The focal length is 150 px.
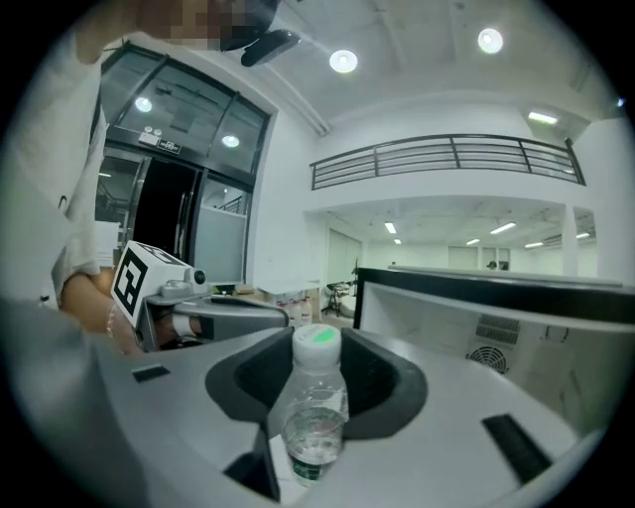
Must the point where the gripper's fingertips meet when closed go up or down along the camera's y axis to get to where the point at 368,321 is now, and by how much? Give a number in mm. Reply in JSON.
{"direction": "down", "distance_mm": 62}

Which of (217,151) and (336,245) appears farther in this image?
(336,245)

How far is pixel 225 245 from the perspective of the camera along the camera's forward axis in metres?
2.305

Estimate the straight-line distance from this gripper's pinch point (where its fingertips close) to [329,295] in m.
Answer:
4.419

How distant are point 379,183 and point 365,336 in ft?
9.667

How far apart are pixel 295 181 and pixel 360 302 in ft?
11.250

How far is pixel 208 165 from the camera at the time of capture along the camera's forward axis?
183.8cm

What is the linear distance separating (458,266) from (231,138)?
7.697 m

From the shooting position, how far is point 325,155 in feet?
11.175

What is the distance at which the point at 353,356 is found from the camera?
83mm

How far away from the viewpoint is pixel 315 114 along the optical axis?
2.960m

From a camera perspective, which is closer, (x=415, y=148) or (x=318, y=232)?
(x=415, y=148)

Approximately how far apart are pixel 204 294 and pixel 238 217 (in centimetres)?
278.2

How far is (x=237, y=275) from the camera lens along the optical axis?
2.501 m

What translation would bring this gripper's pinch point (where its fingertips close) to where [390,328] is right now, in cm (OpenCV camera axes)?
(14.3, 9.2, 14.8)

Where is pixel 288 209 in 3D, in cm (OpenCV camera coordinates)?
(-66.8, -92.3, 303.9)

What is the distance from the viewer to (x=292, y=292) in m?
2.412

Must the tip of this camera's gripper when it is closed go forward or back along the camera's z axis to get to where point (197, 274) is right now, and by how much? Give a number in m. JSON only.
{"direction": "forward", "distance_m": 0.037}

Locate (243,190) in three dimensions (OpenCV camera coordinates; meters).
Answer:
(-1.481, -1.236, 2.587)

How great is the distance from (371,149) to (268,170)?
2.211m

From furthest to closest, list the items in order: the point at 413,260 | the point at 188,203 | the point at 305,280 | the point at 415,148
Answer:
the point at 413,260 → the point at 305,280 → the point at 415,148 → the point at 188,203

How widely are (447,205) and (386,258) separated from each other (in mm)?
3791

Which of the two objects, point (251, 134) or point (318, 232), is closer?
point (251, 134)

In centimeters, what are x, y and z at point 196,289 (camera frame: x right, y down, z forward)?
(-13.7, 4.0, 13.7)

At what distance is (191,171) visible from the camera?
5.567 ft

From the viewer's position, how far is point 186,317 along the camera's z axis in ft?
0.301

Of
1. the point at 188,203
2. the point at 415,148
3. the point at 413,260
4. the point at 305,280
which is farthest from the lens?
the point at 413,260
